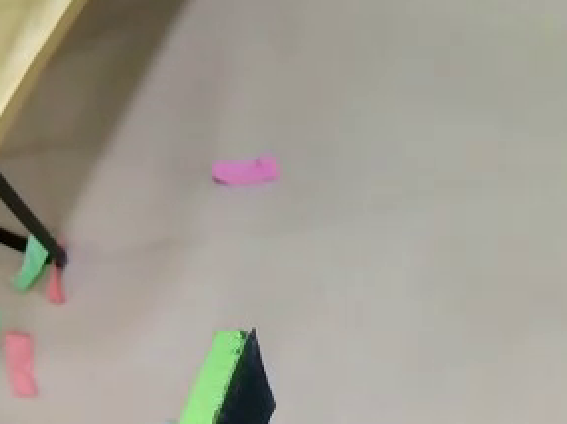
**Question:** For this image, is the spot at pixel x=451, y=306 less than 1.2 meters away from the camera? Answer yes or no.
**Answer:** Yes

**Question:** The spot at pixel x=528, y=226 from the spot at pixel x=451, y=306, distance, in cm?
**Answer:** 8.8

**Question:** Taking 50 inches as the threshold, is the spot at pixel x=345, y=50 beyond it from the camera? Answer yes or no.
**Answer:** No

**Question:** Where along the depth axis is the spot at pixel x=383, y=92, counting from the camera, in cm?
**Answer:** 57.9

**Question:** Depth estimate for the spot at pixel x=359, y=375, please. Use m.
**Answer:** 0.487

